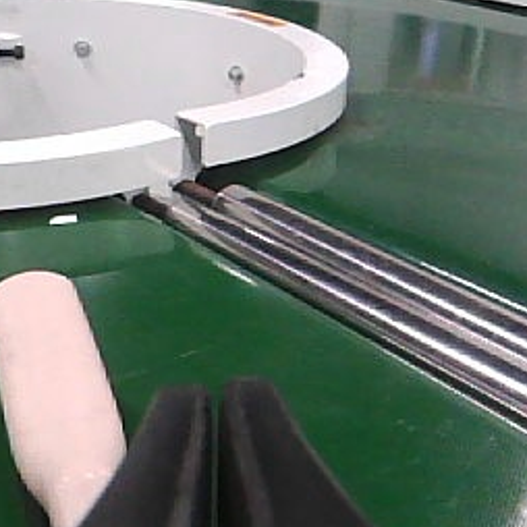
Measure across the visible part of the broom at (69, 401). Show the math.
Actual size ≈ 3.7 cm
Edges: (5, 418), (110, 392)
Size in pixels = √((110 − 5)² + (418 − 392)²) = 108 px
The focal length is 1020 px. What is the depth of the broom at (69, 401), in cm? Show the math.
Depth = focal length × actual size / size in pixels = 1020 × 3.7 / 108 = 34.9 cm
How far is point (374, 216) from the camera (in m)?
0.69
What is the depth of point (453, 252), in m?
0.64
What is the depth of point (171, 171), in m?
0.69
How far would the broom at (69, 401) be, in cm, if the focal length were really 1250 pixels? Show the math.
Depth = focal length × actual size / size in pixels = 1250 × 3.7 / 108 = 42.8 cm
